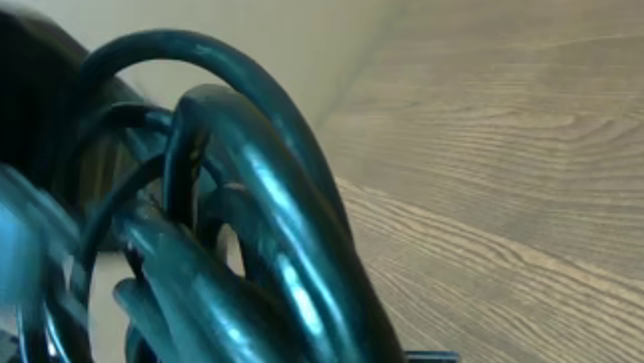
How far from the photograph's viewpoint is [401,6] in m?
0.974

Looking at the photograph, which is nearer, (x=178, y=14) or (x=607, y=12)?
(x=607, y=12)

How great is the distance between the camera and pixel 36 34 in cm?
16.5

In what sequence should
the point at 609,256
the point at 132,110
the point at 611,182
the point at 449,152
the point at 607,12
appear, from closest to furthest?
the point at 132,110 < the point at 609,256 < the point at 611,182 < the point at 607,12 < the point at 449,152

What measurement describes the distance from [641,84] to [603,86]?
0.037 m

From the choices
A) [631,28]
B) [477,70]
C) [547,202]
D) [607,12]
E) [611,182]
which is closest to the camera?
[611,182]

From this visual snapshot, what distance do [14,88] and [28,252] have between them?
0.292 ft

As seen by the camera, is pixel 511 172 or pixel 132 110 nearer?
pixel 132 110

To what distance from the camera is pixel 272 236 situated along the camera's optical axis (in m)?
0.082

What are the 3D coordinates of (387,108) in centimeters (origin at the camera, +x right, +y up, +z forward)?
(8.4, 9.1, 80.7)

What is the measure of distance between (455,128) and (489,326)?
25.5 centimetres

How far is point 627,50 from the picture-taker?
0.520m

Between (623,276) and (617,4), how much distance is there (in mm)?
298

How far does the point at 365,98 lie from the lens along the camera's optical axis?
2.881 ft

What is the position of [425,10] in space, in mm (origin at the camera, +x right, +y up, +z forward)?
(148, 240, 905)

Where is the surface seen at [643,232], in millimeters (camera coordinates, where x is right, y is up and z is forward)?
(212, -33, 400)

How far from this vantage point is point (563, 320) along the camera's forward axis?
410 mm

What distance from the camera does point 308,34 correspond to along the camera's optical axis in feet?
3.049

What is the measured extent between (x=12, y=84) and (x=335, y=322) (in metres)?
0.126

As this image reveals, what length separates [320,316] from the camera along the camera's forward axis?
7.4 centimetres

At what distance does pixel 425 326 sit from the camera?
0.512 m

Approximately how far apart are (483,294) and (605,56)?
23.8 centimetres

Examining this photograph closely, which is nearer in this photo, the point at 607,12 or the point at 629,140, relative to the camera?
the point at 629,140
